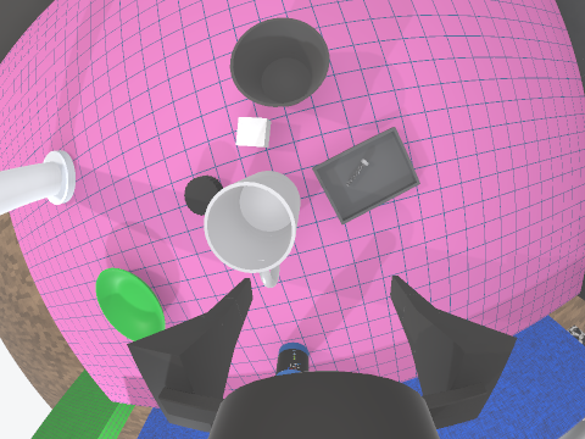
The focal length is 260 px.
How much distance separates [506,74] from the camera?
0.249 meters

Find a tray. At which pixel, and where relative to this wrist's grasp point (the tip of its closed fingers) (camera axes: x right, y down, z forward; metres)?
(372, 181), offset (0.078, -0.087, 0.149)

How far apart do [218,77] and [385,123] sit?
211 millimetres

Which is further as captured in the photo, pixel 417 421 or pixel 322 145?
pixel 322 145

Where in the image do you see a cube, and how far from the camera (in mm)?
(254, 132), 270 mm

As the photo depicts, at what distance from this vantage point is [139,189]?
0.327m

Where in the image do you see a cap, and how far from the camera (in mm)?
(201, 193), 302 mm

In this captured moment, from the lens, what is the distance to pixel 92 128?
308 mm

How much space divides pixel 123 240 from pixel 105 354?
0.312m

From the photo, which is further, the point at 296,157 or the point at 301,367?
the point at 301,367

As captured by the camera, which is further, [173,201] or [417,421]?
[173,201]

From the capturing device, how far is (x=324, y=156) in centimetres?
30.2

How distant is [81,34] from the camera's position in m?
0.267

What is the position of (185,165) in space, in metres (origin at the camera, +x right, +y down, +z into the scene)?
(-0.137, -0.068, 0.315)

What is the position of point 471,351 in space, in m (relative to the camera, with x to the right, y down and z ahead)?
(0.052, 0.040, 0.059)

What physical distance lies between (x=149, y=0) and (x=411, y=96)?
39.9cm

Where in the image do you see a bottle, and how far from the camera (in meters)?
(293,359), 0.337 meters

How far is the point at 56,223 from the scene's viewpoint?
35.4 centimetres

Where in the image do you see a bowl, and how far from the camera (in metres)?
(129, 304), 0.375 metres

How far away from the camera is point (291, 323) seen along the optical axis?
1.196 ft

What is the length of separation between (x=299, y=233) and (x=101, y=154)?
1.040 ft

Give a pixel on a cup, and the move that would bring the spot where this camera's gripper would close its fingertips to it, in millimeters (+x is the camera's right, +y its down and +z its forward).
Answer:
(279,62), offset (-35, -224, 119)

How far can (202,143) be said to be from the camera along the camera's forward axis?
0.307 m
